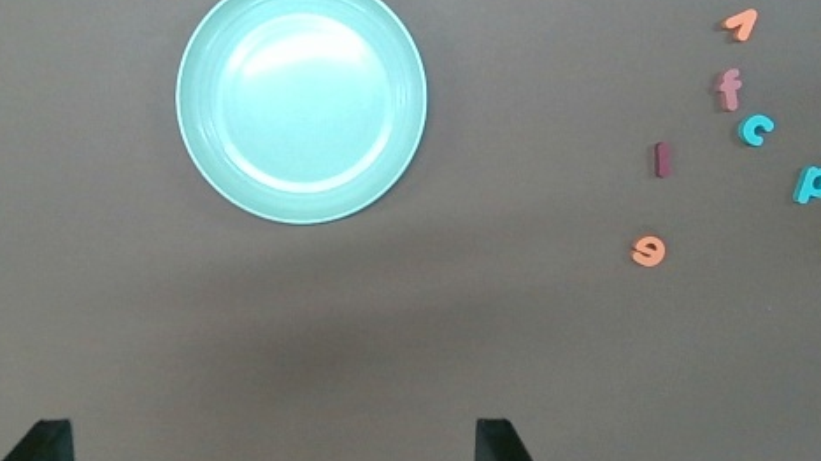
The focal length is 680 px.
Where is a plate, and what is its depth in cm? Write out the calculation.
Pixel: (300, 74)
Edges: (176, 98), (425, 98)
Size in pixels = 425 - 176 = 249 px
True size ≈ 19.7 cm
Depth = focal length × true size / size in pixels = 680 × 19.7 / 249 = 53.8 cm
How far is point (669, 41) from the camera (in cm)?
55.0
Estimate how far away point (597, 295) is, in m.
0.573
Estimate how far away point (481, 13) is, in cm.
55.0
